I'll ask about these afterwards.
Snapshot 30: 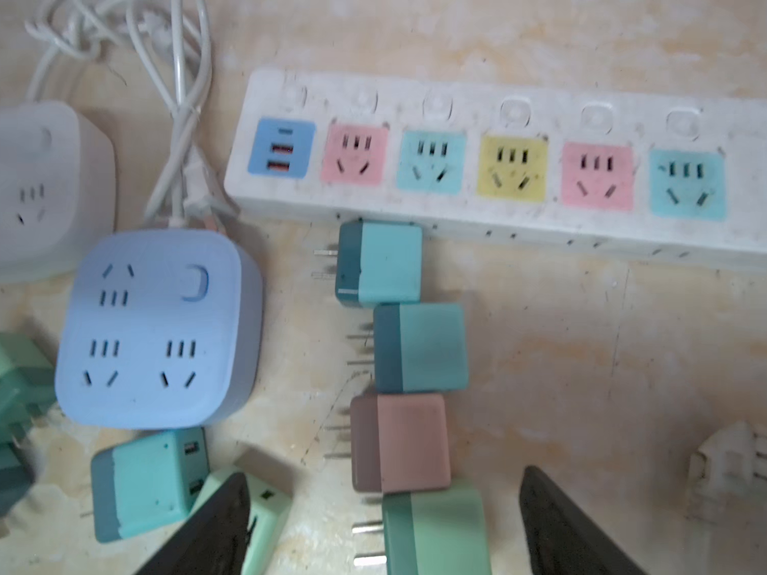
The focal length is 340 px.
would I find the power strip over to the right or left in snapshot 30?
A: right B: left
A
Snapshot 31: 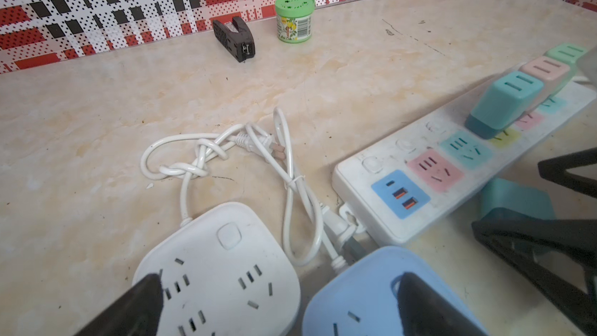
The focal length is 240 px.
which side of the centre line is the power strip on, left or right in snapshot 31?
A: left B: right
B
